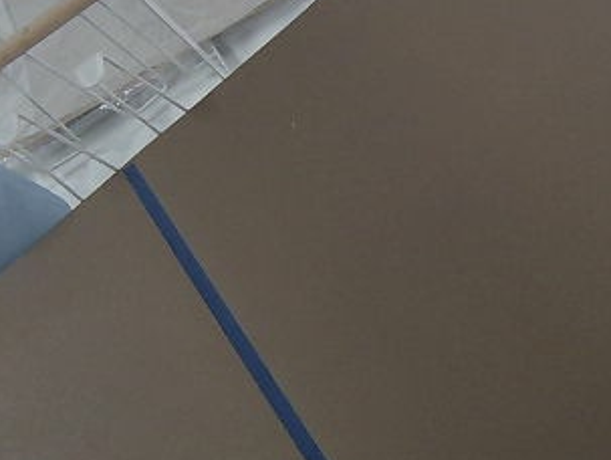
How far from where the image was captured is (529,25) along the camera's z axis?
0.561 metres

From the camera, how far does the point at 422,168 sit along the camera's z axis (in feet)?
1.836

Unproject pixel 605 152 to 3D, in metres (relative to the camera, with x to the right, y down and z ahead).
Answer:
(0.169, -0.044, 0.514)

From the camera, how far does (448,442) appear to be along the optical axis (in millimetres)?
498

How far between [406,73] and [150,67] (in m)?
0.282

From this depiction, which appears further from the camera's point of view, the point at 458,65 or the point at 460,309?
the point at 458,65

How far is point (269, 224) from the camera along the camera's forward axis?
0.591 metres

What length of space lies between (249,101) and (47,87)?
265 millimetres

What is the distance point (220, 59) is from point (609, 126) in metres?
0.369

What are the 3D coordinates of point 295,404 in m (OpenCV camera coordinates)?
(-0.005, 0.100, 0.544)

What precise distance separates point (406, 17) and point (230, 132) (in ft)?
0.452

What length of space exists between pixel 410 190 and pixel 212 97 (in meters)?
0.164

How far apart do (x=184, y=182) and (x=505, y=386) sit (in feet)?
0.838

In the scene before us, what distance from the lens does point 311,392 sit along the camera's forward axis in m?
0.542

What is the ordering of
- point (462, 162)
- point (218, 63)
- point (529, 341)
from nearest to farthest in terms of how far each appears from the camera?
1. point (529, 341)
2. point (462, 162)
3. point (218, 63)

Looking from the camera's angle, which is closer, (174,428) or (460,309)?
(460,309)

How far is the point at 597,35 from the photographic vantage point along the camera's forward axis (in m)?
0.540

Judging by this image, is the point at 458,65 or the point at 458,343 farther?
the point at 458,65

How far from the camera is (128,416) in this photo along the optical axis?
0.586 metres

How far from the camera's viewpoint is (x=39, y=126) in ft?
2.645

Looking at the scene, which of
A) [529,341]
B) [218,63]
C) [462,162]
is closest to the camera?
[529,341]

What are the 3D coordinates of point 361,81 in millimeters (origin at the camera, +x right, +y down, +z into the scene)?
(36, -95, 598)

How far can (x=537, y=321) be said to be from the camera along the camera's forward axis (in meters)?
0.499
